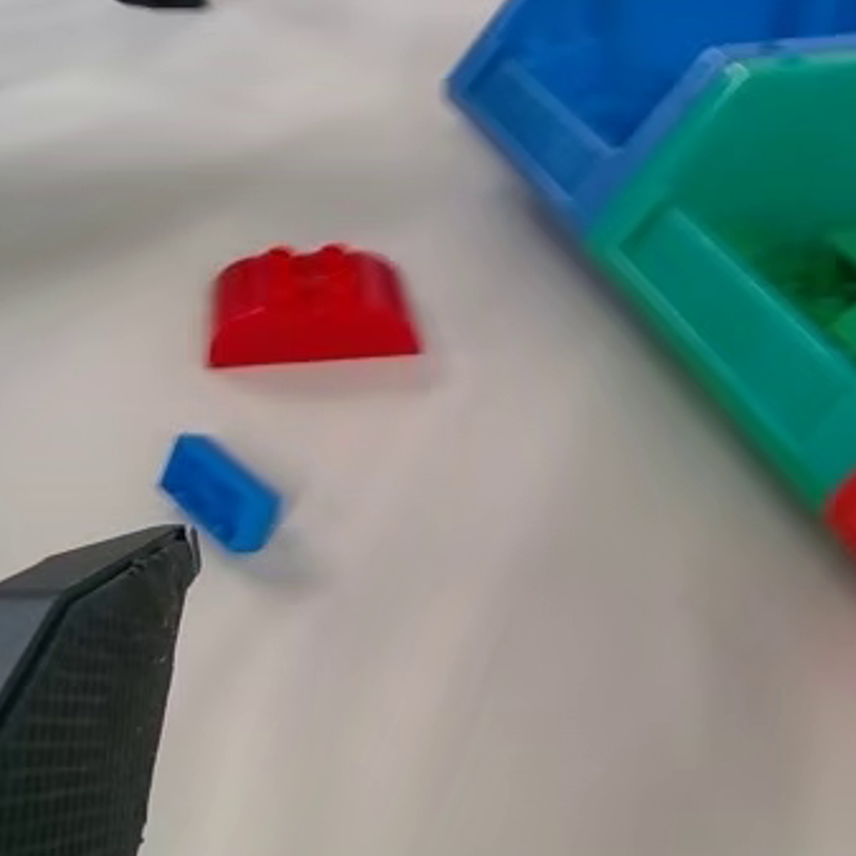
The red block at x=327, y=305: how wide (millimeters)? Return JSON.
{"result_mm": 33}
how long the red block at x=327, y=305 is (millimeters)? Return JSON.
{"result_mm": 55}
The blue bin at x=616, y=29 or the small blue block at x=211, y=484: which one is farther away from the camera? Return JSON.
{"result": "blue bin"}
